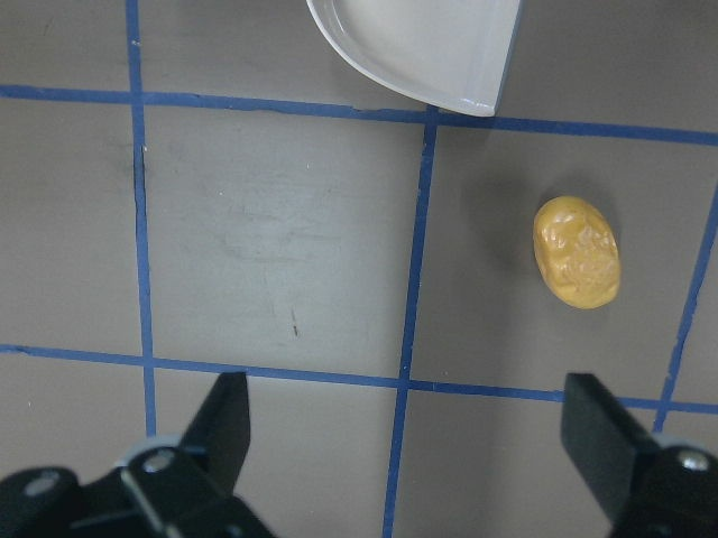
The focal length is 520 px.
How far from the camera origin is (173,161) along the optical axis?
16.88 inches

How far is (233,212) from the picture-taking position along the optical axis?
1.432 ft

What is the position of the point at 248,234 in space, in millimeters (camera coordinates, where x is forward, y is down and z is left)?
(440, -28, 98)

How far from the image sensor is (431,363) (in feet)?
1.502

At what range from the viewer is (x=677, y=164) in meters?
0.419

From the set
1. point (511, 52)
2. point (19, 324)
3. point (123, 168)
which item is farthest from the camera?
point (19, 324)

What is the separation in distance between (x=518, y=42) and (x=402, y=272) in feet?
0.672

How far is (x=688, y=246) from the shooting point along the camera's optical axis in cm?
43.2

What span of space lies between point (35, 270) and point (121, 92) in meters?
0.174

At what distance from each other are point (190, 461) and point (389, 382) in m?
0.376

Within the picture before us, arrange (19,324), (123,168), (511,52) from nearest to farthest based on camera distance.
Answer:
(511,52) → (123,168) → (19,324)

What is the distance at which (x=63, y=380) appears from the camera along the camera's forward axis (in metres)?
0.473

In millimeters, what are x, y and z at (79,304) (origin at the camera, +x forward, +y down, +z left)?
(457, 32, 251)

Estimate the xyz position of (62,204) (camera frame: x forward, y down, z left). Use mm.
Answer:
(438, -53, 255)

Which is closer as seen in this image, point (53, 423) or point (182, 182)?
point (182, 182)

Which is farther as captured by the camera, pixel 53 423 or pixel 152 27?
pixel 53 423

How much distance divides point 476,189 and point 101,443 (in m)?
0.412

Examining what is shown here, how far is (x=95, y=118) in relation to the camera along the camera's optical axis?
423mm

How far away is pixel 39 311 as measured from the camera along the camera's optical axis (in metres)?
0.460

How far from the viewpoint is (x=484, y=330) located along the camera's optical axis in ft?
1.478

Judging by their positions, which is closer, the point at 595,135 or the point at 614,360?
the point at 595,135

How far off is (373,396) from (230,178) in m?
0.226

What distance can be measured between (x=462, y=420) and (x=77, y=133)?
16.15 inches
